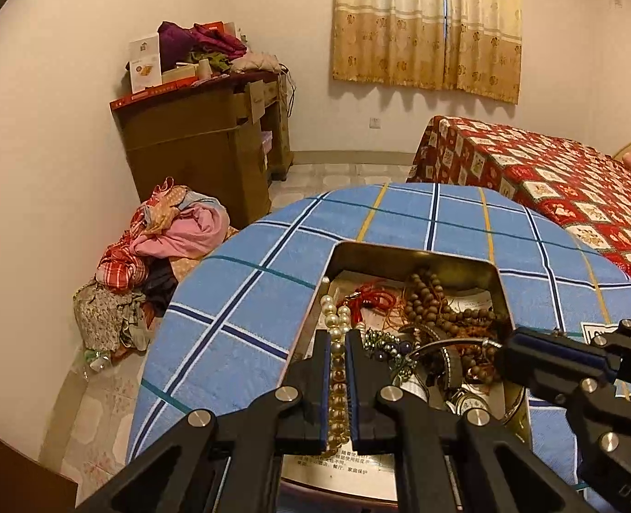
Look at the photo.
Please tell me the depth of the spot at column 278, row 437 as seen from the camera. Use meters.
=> Roughly 0.063 meters from the viewpoint.
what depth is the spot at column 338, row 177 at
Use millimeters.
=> About 1980 millimeters.
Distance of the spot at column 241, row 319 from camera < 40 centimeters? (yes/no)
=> Yes.
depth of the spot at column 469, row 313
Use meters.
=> I'd say 0.193 meters.
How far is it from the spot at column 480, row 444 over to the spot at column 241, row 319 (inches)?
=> roughly 8.0 inches
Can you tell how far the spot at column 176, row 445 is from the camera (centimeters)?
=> The depth is 5.3 centimeters.
